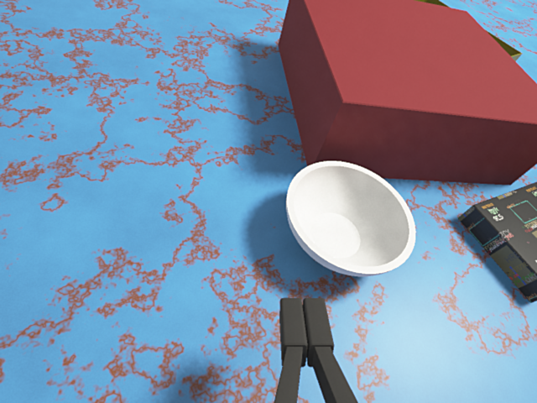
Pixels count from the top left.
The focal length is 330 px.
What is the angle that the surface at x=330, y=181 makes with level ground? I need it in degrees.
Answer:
About 58°
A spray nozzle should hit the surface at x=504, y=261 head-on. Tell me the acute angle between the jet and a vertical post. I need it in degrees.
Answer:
About 90°
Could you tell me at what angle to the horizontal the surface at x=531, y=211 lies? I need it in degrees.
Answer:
About 0°
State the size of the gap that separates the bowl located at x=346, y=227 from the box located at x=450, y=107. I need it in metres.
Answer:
About 0.015 m
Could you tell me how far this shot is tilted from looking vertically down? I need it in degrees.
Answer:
About 39°
